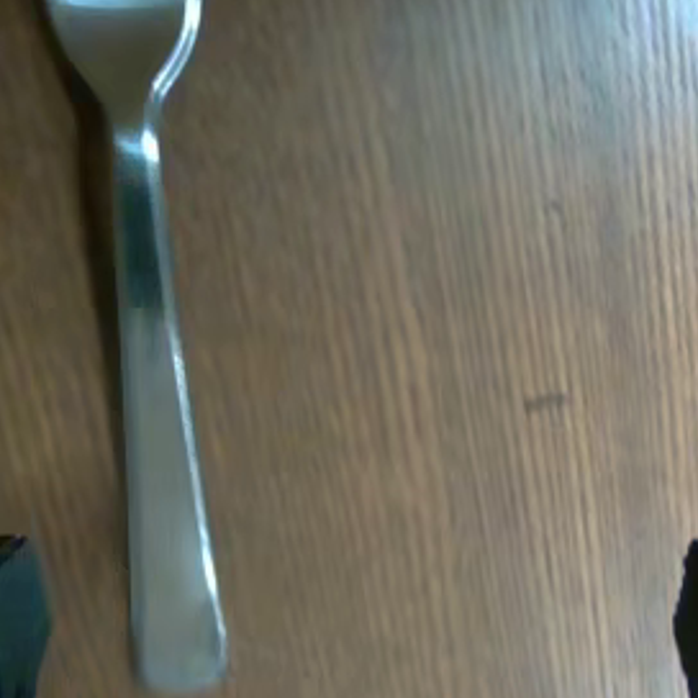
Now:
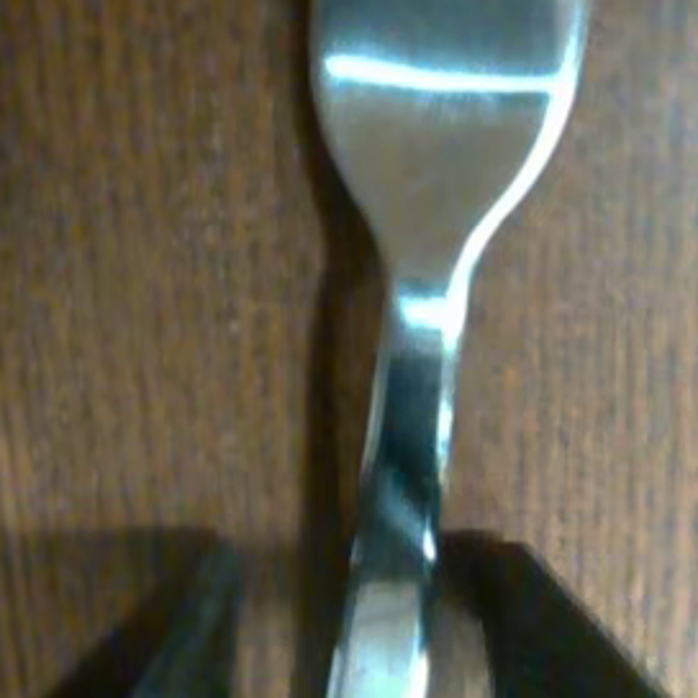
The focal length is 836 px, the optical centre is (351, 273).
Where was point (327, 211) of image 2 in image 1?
[72, 93]
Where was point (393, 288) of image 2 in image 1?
[113, 132]
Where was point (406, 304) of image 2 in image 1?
[125, 137]
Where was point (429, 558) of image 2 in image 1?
[165, 282]
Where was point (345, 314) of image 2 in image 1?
[94, 153]
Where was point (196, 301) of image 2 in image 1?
[2, 158]
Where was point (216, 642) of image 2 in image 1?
on the gripper
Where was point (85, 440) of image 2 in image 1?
out of view
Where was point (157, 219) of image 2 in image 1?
out of view
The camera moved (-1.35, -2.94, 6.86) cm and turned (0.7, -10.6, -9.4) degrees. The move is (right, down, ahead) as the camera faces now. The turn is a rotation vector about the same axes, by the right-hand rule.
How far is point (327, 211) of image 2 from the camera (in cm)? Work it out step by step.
In image 1: (72, 93)
Lens distortion: small
Without the rotation = (72, 93) rotated by (-0.7, 10.6, 9.4) degrees = (266, 82)
Disparity in y = 82 - 211 = -129 px
Pixels from centre = 82 - 273 = -191 px
Depth = (focal length * move down - pixels from centre * move ahead) / disparity = (836 * (-2.94) - (-191) * 6.86) / (-129) = (-2457.84 - (-1310.26)) / (-129) = -1147.58 / (-129) = 8.9 cm
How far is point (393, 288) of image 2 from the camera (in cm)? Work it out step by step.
In image 1: (113, 132)
Lens distortion: small
Without the rotation = (113, 132) rotated by (-0.7, 10.6, 9.4) degrees = (297, 123)
Disparity in y = 123 - 288 = -165 px
Pixels from centre = 123 - 273 = -150 px
Depth = (focal length * move down - pixels from centre * move ahead) / disparity = (836 * (-2.94) - (-150) * 6.86) / (-165) = (-2457.84 - (-1029)) / (-165) = -1428.84 / (-165) = 8.7 cm
